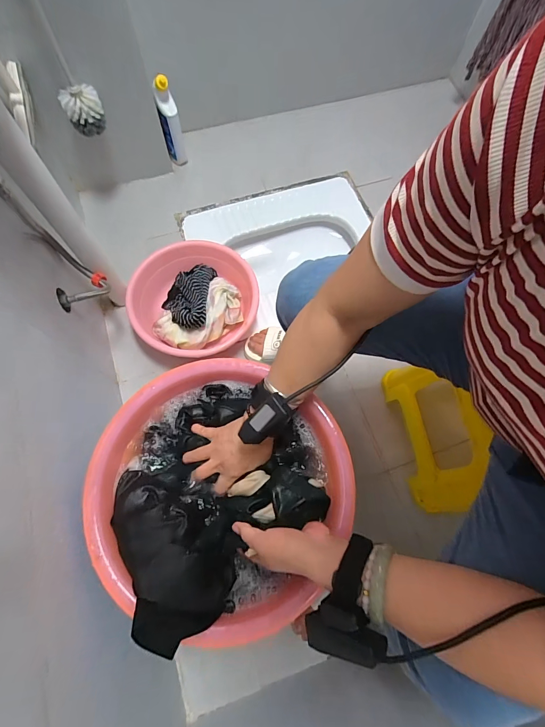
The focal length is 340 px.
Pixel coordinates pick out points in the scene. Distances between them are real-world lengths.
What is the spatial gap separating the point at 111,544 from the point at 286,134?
128.5cm

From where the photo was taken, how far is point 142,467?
0.489 m

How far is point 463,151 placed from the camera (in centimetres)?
19.7

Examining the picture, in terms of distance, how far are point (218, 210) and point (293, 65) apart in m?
0.431

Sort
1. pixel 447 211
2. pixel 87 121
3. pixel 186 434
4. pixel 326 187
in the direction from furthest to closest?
pixel 326 187 > pixel 87 121 > pixel 186 434 > pixel 447 211

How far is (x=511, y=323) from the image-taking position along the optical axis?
229 millimetres

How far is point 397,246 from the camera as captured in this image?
0.870 feet

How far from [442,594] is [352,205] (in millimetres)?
976

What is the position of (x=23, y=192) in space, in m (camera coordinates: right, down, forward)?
(-0.398, -0.273, 0.546)

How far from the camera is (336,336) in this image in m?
0.371

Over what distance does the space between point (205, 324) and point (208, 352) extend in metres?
0.081

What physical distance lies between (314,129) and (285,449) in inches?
46.26

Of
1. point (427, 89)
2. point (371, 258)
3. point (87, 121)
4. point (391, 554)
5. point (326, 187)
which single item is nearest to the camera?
point (371, 258)

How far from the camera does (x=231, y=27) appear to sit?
830 mm

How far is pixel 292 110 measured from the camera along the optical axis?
1116 millimetres

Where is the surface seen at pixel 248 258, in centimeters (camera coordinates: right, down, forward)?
(-7.4, -32.5, 106.4)

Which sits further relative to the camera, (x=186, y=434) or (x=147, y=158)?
(x=147, y=158)

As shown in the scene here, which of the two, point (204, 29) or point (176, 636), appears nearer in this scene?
point (176, 636)

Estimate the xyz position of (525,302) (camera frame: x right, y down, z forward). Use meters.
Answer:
(0.159, -0.038, 0.216)

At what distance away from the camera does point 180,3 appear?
2.520 feet

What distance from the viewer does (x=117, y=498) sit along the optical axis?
447 millimetres

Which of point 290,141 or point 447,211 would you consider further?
point 290,141

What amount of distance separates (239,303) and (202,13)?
65.4 centimetres
